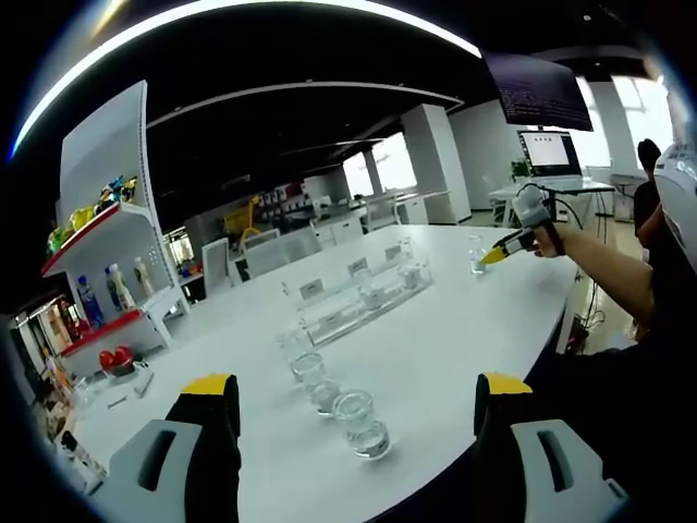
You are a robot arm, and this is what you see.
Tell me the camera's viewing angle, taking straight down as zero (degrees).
75 degrees

